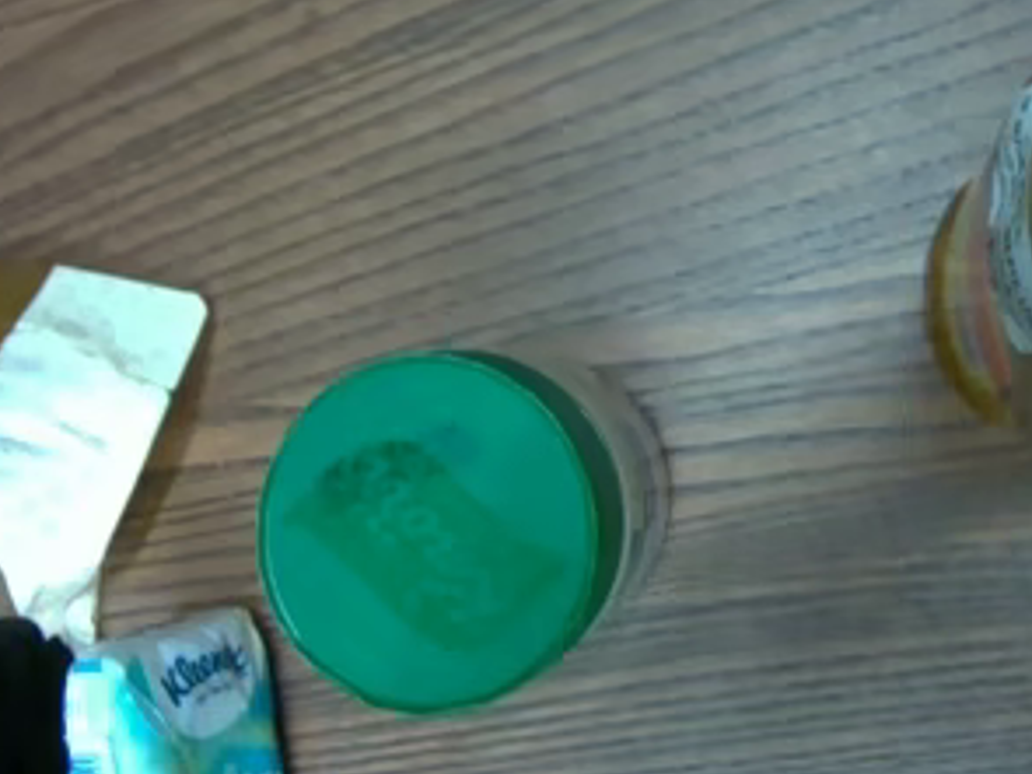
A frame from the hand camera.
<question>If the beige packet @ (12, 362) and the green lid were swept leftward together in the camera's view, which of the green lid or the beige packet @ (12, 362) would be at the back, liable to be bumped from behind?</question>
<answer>the green lid</answer>
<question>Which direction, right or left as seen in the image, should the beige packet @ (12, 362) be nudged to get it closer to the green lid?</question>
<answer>right</answer>
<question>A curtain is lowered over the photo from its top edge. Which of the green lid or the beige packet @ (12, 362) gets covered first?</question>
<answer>the beige packet</answer>
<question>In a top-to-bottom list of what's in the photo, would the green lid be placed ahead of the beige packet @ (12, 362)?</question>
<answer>no</answer>
